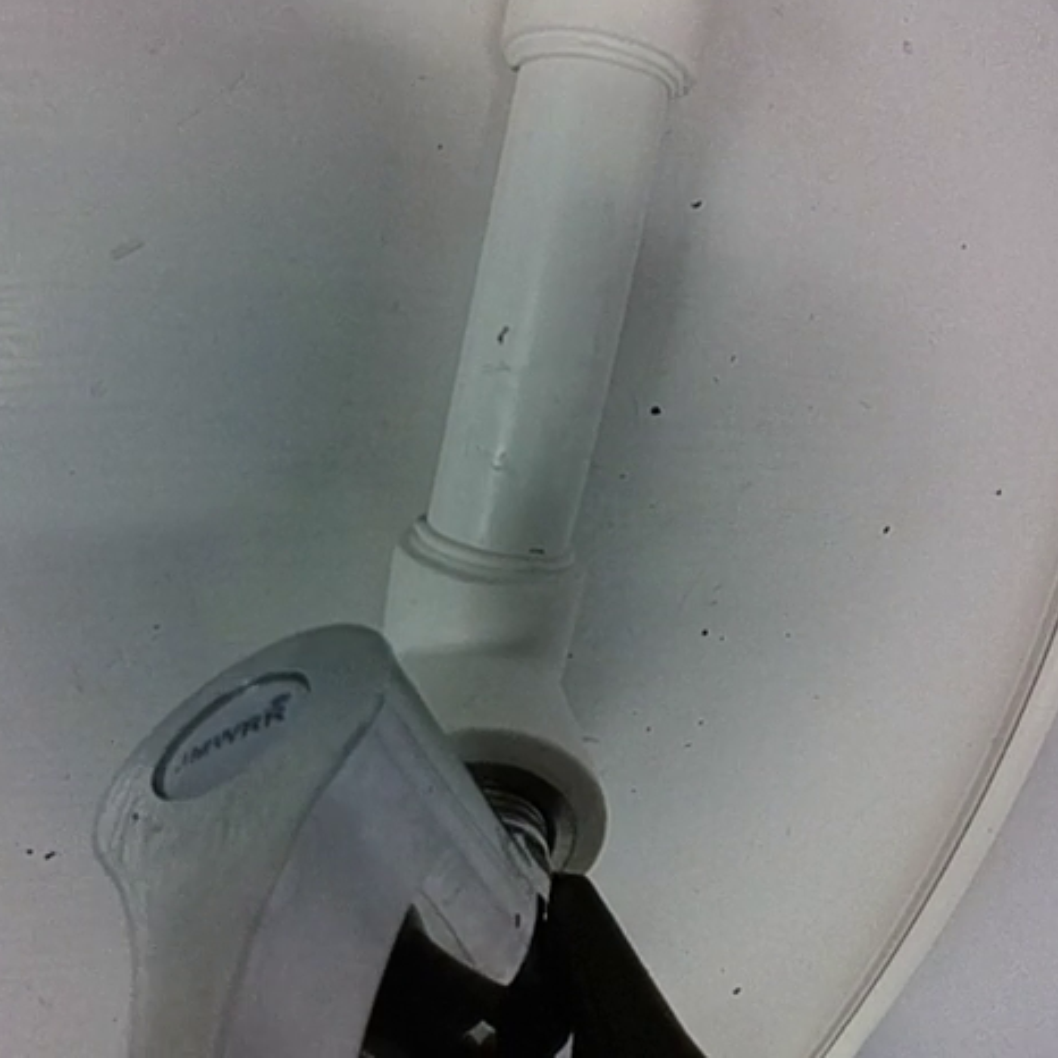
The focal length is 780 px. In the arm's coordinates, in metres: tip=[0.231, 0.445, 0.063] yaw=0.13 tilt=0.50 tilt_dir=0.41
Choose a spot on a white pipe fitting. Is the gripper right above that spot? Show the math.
White pipe fitting: at (600, 42)
Spot straight below the gripper: (298, 684)
Gap right in the picture ≈ 0.045 m
Gap up in the picture ≈ 0.115 m
Picture right, in the arm's axes = (cos(yaw), sin(yaw)) = (cos(0.13), sin(0.13)) = (0.992, 0.130)
Picture up, in the arm's axes = (-sin(yaw), cos(yaw)) = (-0.130, 0.992)
Move = gap right * picture right + gap up * picture up = 0.045 * (0.992, 0.130) + 0.115 * (-0.130, 0.992) = (0.030, 0.120) m
Target = tip + move = (0.231, 0.445) + (0.030, 0.120) = (0.261, 0.565) m
Length of the move = sqrt(0.030^2 + 0.120^2) = 0.124 m
Lined up (within 0.02 m)? 0.124 >= 0.02, so no
